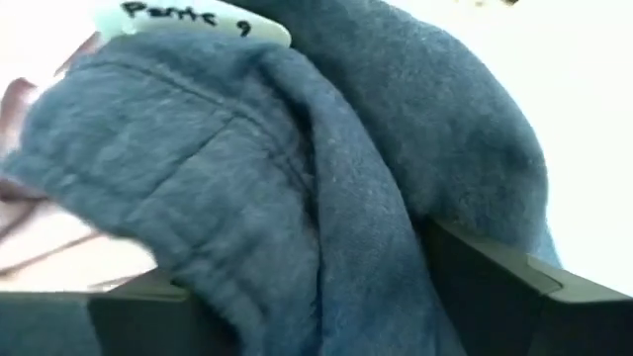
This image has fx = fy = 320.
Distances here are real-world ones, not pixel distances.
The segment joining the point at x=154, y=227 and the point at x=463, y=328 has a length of 8 cm.
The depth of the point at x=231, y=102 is 8 cm.
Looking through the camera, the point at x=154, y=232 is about 6 cm away.
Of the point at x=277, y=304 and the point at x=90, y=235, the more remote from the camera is the point at x=90, y=235.
